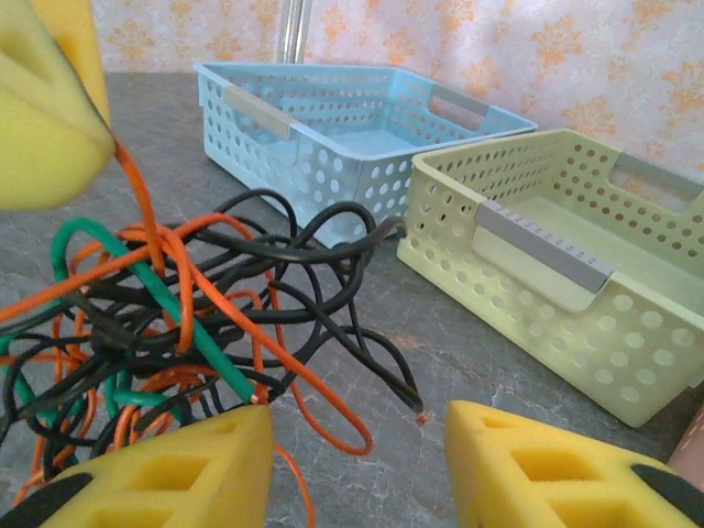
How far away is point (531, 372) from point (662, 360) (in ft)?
0.232

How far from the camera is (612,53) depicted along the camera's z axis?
43.6 cm

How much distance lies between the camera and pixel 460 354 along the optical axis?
0.266 meters

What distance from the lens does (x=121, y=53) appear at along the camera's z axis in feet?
1.907

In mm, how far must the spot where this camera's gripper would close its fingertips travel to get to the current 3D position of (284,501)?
107

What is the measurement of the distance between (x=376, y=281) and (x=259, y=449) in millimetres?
232

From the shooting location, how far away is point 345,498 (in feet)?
0.592

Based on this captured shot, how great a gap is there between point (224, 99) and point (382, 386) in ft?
0.810

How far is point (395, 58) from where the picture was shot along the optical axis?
2.036ft

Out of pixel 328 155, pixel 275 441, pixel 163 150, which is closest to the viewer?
pixel 275 441

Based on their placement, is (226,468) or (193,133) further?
(193,133)

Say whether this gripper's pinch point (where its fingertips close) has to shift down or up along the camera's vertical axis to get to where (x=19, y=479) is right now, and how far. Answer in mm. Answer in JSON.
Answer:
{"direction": "down", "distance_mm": 47}

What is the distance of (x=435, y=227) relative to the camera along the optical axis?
296mm

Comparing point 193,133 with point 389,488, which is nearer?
point 389,488

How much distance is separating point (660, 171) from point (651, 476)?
46.5 cm

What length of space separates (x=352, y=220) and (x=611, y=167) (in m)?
0.318

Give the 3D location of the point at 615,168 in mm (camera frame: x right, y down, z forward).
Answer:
(274, -97, 451)

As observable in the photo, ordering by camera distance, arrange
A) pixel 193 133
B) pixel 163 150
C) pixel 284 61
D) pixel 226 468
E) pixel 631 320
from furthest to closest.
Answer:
1. pixel 284 61
2. pixel 193 133
3. pixel 163 150
4. pixel 631 320
5. pixel 226 468

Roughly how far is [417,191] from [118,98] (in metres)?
0.395

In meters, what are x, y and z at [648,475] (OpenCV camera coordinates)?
(0.042, 0.031, 0.061)

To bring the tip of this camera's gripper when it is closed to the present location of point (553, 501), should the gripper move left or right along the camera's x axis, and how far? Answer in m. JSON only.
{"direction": "right", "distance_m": 0.026}

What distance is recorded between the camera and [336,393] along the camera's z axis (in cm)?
22.3

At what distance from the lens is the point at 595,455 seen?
67mm

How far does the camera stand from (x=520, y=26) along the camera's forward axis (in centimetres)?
49.0

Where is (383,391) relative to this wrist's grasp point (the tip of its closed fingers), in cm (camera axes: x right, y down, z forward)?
(1.4, 3.5, 13.8)

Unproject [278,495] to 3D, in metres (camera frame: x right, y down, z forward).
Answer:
(-0.032, 0.097, 0.175)
